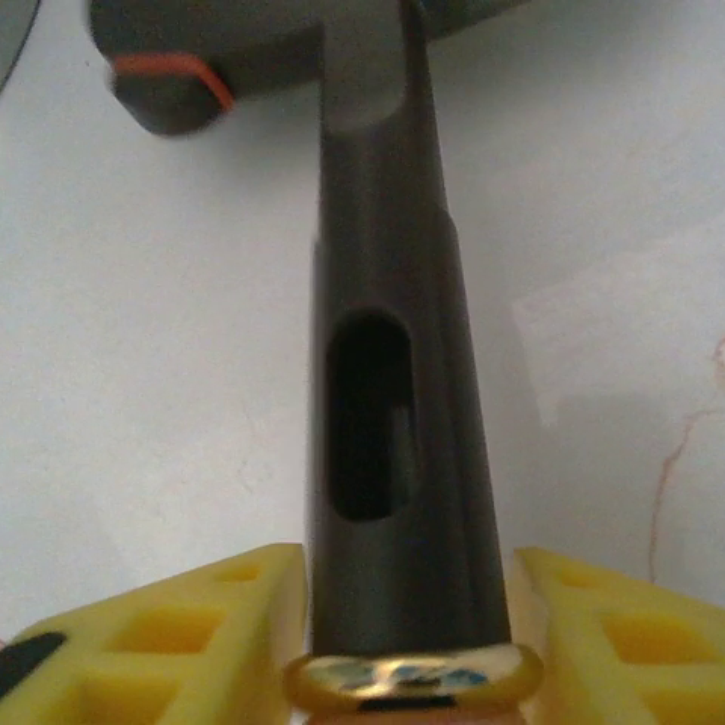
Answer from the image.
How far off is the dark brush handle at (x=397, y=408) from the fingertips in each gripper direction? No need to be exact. 0 centimeters to the left, 3 centimeters up, 0 centimeters back
